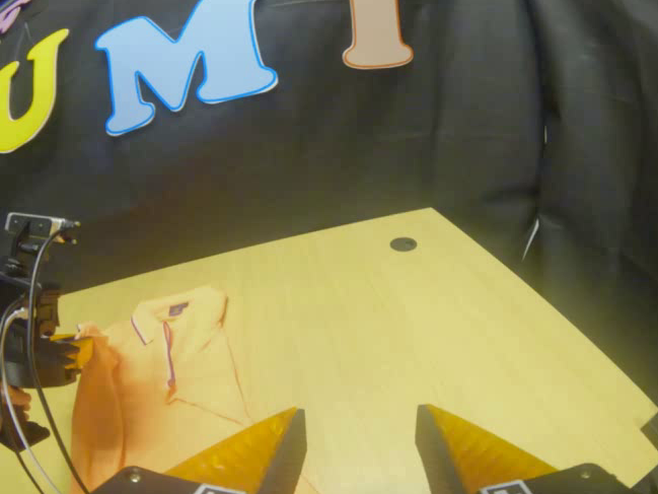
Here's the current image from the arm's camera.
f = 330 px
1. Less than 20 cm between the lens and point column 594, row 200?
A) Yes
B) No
B)
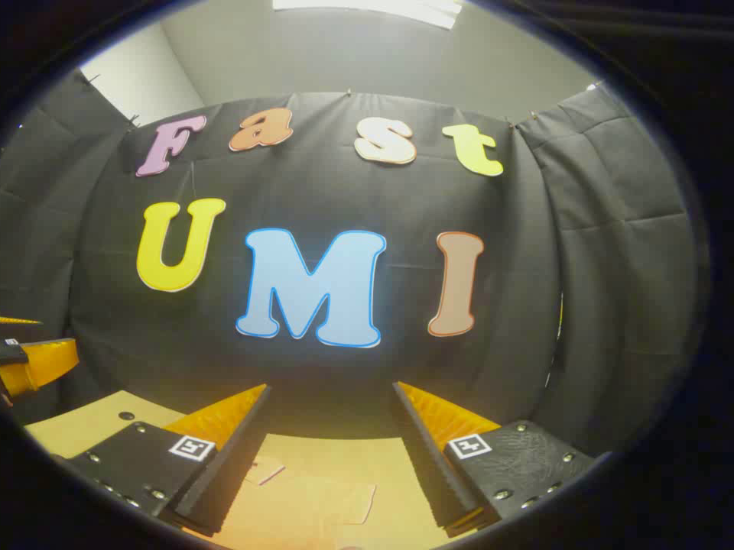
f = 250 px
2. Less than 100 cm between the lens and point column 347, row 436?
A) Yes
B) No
A)
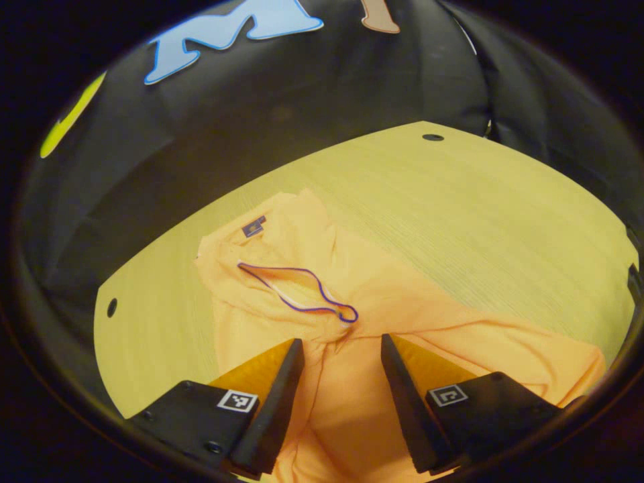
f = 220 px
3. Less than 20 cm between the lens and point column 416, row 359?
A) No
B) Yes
B)
